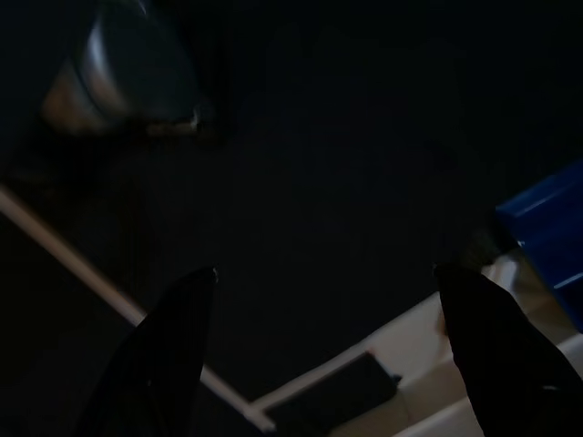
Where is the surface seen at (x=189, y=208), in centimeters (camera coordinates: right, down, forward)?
(-14.2, -0.9, 51.1)

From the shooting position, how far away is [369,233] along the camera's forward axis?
0.510 m

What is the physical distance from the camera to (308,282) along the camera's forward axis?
54.9 cm

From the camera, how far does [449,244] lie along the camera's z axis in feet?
1.657

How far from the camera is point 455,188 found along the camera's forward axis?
0.477 m

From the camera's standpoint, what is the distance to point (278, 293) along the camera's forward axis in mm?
560

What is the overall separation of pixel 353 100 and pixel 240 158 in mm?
159

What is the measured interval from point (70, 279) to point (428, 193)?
53.5 centimetres

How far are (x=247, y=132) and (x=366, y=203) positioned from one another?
0.181 m

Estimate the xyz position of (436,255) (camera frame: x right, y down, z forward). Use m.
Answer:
(0.202, 0.057, 0.514)

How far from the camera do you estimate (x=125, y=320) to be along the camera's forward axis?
580 mm

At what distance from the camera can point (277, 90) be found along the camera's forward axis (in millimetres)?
448

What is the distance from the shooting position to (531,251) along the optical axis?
428 millimetres

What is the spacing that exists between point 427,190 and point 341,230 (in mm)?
125

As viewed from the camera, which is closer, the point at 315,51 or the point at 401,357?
the point at 315,51

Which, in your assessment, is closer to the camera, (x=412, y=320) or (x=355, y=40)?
(x=355, y=40)

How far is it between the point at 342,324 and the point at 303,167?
260 millimetres

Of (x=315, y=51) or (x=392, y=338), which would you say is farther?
(x=392, y=338)

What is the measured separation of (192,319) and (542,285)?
502 mm

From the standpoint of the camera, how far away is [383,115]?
449mm

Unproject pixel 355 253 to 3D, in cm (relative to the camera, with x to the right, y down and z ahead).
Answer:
(9.0, 5.6, 52.3)
